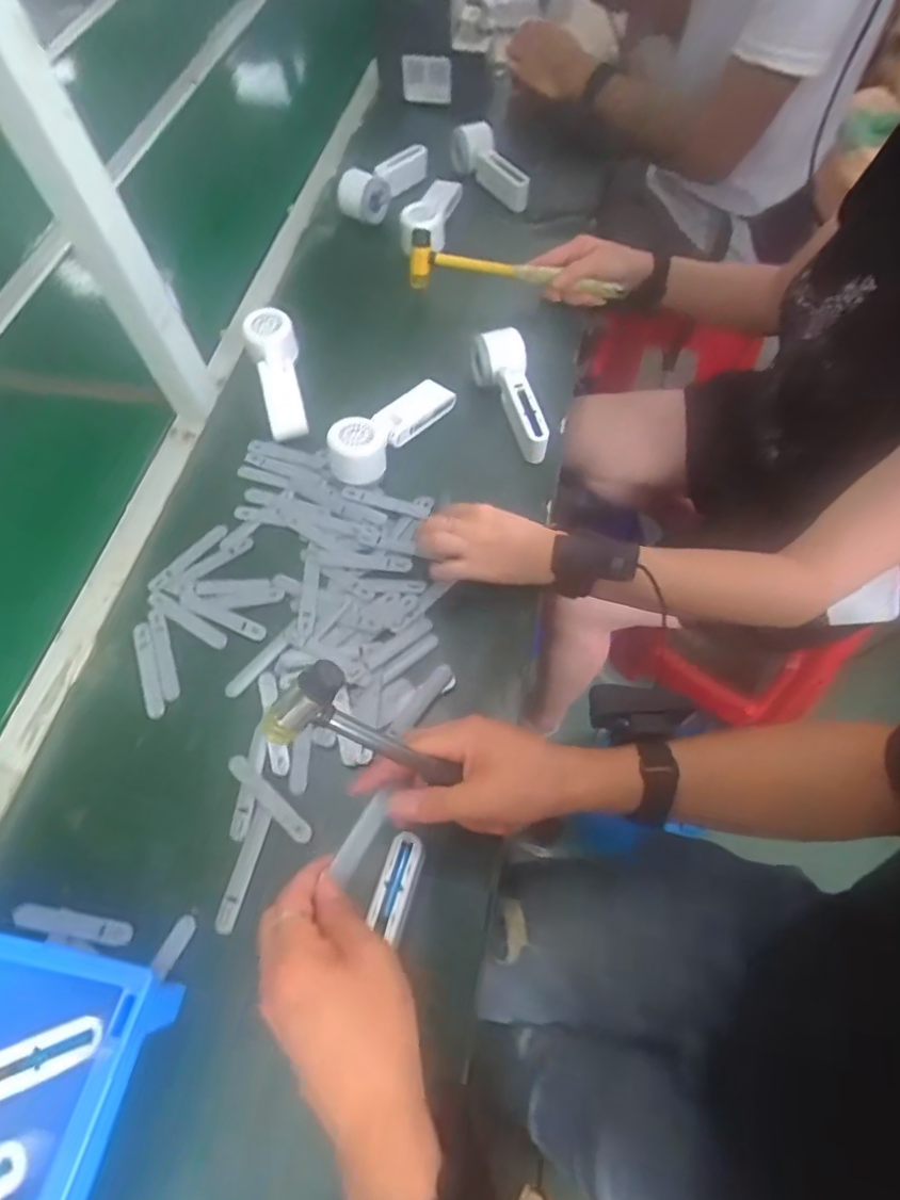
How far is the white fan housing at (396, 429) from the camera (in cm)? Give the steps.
Edge pixels: (334, 477), (432, 381)
True span ≈ 14.5 cm
Span in pixels = √((432 - 334)² + (477 - 381)²) = 137 px
Focal length ≈ 620 px
Depth = focal length · true span / span in pixels = 620 · 14.5 / 137 = 65.6 cm
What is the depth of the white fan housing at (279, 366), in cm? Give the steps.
Edge pixels: (261, 308), (298, 438)
True span ≈ 15.4 cm
Span in pixels = √((298 - 261)² + (438 - 308)²) = 135 px
Depth = focal length · true span / span in pixels = 620 · 15.4 / 135 = 70.7 cm
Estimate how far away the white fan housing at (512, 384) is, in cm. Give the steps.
Edge pixels: (493, 330), (532, 465)
True span ≈ 15.3 cm
Span in pixels = √((532 - 493)² + (465 - 330)²) = 141 px
Depth = focal length · true span / span in pixels = 620 · 15.3 / 141 = 67.3 cm
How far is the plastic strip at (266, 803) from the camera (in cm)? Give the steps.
Edge pixels: (230, 759), (309, 842)
True span ≈ 9.3 cm
Span in pixels = √((309 - 230)² + (842 - 759)²) = 115 px
Depth = focal length · true span / span in pixels = 620 · 9.3 / 115 = 50.1 cm
